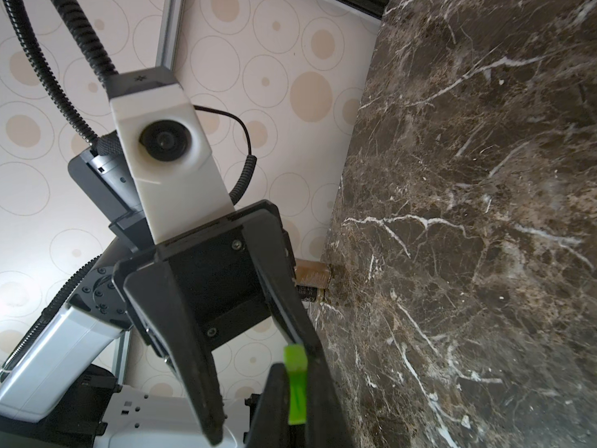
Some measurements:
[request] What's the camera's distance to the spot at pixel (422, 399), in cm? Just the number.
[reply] 30
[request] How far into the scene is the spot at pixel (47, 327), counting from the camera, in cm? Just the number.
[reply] 27
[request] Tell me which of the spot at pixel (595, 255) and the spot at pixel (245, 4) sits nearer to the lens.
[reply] spot at pixel (595, 255)
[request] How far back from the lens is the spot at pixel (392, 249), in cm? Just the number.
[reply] 40
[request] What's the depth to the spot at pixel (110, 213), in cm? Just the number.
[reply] 21
